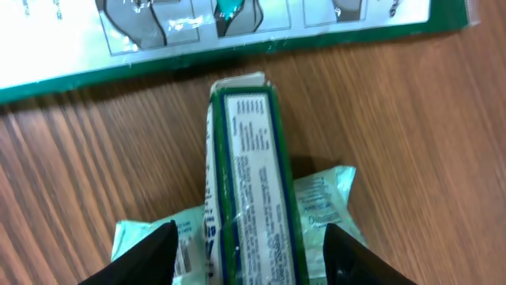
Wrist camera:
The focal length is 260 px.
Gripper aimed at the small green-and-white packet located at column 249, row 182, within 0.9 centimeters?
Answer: no
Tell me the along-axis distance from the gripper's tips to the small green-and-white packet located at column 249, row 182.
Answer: 0.6 centimeters
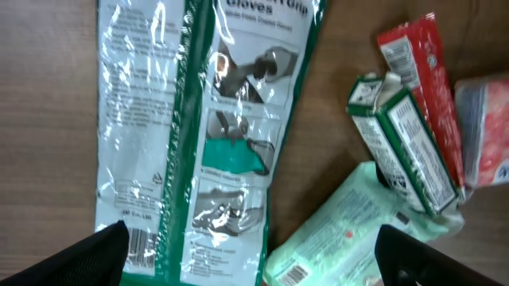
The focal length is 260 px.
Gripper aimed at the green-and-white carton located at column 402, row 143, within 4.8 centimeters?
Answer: no
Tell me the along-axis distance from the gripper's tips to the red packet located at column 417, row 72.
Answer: 9.3 centimeters
